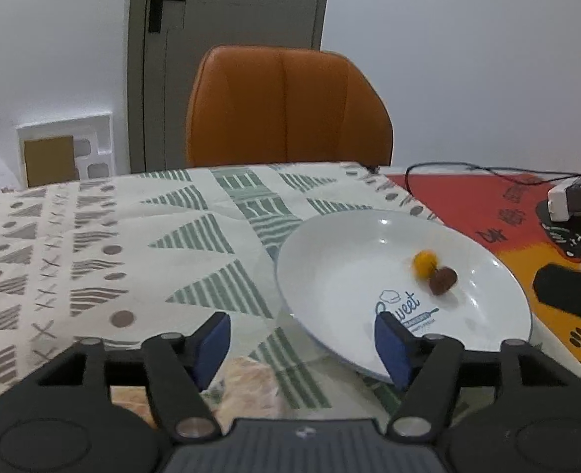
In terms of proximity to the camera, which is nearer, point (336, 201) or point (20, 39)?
point (336, 201)

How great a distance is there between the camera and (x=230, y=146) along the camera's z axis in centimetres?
68.3

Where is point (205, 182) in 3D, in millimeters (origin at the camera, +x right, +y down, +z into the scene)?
(-108, -68, 460)

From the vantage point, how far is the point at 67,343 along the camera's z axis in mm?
219

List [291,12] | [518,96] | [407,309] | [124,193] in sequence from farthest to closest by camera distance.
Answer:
[291,12] → [518,96] → [124,193] → [407,309]

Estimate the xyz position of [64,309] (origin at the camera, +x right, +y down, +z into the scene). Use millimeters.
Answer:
(-171, 55, 237)

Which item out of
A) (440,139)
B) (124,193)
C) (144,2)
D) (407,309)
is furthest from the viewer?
(144,2)

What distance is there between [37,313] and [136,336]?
0.085m

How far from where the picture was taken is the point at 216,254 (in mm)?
330

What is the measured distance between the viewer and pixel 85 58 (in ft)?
4.140

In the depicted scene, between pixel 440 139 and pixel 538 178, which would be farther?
pixel 440 139

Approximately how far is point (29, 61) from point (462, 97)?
5.489 feet

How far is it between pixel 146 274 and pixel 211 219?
10.6 centimetres

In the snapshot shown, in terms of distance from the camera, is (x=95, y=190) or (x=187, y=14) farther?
(x=187, y=14)

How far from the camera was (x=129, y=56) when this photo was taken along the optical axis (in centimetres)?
133.7

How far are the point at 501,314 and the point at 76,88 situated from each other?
1680 mm

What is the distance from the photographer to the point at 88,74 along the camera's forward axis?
1304 millimetres

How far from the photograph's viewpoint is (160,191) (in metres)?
0.423

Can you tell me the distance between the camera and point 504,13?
71.4 centimetres

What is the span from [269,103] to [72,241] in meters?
0.541

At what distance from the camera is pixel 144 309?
25.8cm

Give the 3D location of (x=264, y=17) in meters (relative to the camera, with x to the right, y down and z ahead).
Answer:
(-0.128, -0.990, 1.460)

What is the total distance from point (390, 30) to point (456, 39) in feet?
1.092
